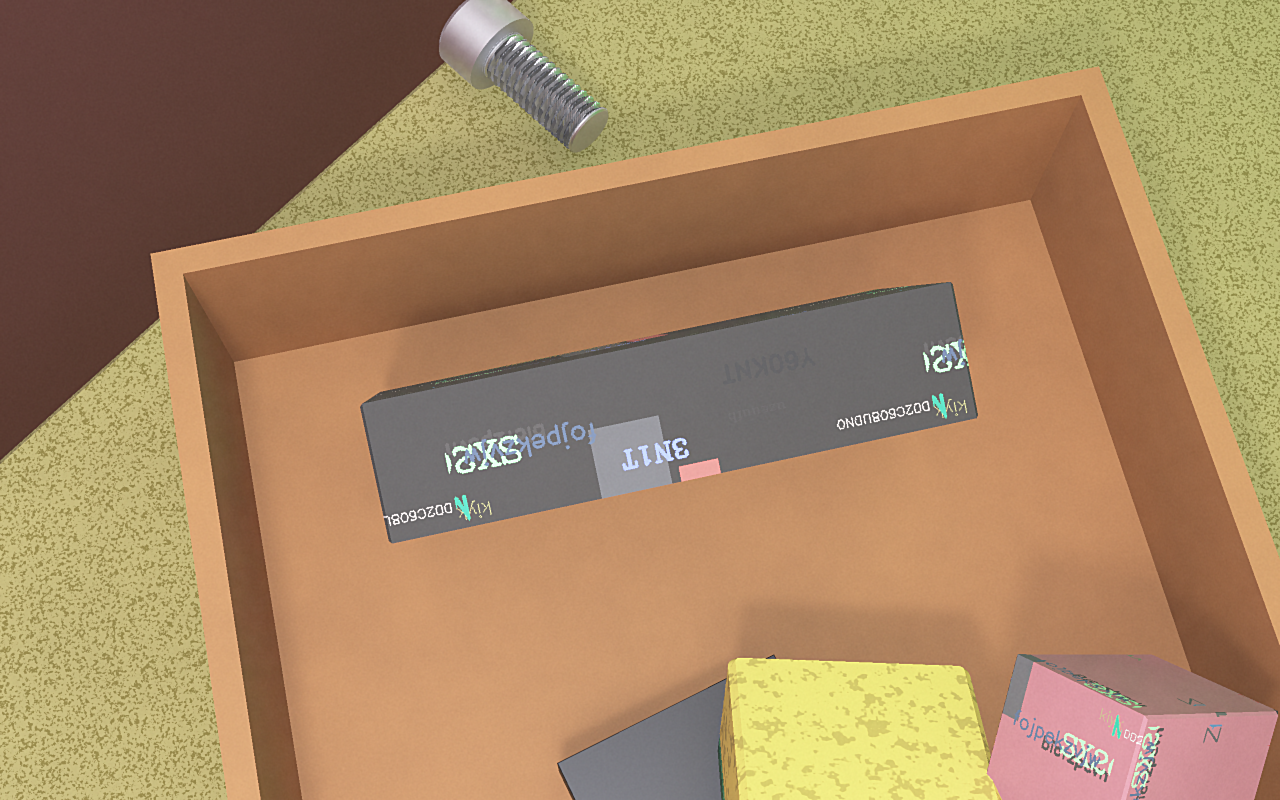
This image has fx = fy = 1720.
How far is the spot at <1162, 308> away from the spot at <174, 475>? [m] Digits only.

0.321

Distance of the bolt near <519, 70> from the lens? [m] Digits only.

0.600

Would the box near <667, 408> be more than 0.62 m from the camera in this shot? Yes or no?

No.

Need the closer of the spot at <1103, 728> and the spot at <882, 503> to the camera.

spot at <1103, 728>

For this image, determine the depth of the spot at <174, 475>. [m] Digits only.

0.571

